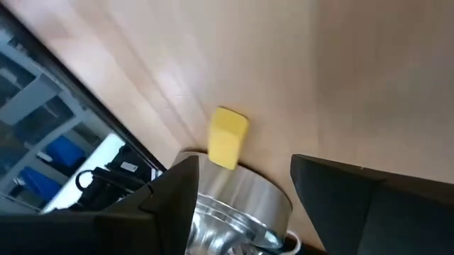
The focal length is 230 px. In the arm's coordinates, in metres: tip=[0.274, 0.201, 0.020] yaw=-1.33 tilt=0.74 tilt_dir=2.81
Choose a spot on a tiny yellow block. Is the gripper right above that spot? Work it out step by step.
Tiny yellow block: pixel (229, 124)
Spot straight below the gripper: (270, 119)
Error right in the image ~ -0.020 m
Error up in the image ~ -0.005 m
Image right, in the arm's axes = (cos(yaw), sin(yaw)) = (cos(-1.33), sin(-1.33)) = (0.238, -0.971)
Image up, in the arm's axes = (-sin(yaw), cos(yaw)) = (0.971, 0.238)
Move = error right * image right + error up * image up = -0.020 * (0.238, -0.971) + (-0.005) * (0.971, 0.238) = (-0.010, 0.018) m
New position = tip + move = (0.274, 0.201) + (-0.010, 0.018) = (0.264, 0.219) m
Length of the move = sqrt((-0.010)**2 + 0.018**2) = 0.021 m
Lined up (within 0.02 m)? 0.021 >= 0.02, so no
